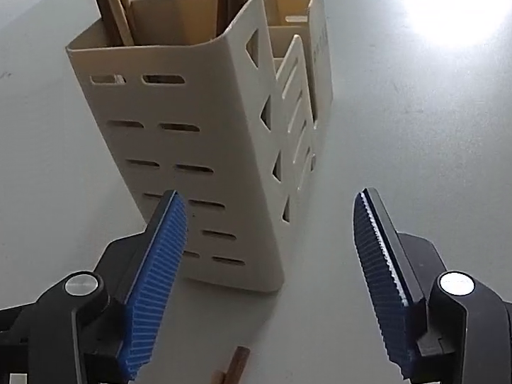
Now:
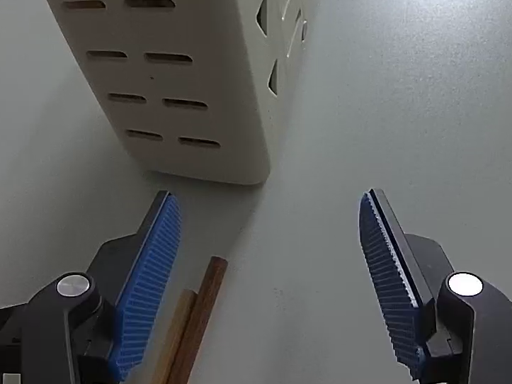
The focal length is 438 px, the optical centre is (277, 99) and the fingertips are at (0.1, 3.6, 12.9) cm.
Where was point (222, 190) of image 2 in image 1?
[245, 296]
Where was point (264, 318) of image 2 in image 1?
out of view
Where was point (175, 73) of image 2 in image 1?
[212, 214]
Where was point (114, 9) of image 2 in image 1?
[166, 169]
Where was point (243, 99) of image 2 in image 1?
[263, 231]
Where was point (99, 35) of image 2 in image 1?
[153, 184]
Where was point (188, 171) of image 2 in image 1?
[218, 280]
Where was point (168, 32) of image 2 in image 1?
[207, 187]
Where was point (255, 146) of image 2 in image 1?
[272, 263]
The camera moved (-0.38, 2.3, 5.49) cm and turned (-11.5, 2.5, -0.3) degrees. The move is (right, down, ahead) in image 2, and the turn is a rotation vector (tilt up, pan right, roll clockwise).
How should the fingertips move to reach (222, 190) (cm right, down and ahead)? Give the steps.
Same point in image 1: (245, 296)
Lens distortion: too large to triangulate
Estimated depth ≈ 20.4 cm
Right of the camera = (x - centre x) · depth / focal length = (222 - 277) · 20.4 / 438 = -2.6 cm
Down from the camera = (y - centre y) · depth / focal length = (190 - 99) · 20.4 / 438 = 4.2 cm
From the fingertips = (right, down, depth) - fingertips = (-2.6, 4.2, 20.4) - (0.1, 3.6, 12.9) = (-2.7, 0.6, 7.5) cm
Would closing now pinch that exact spot? no
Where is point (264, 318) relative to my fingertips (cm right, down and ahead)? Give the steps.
Same point in image 1: out of view, so can't triangulate
Estimated depth ≈ 15.8 cm
Right of the camera ≈ -0.5 cm
Down from the camera ≈ 8.7 cm
From the fingertips = (right, down, depth) - fingertips = (-0.5, 8.7, 15.8) - (0.1, 3.6, 12.9) = (-0.6, 5.1, 2.9) cm
Would closing now pinch that exact spot? no
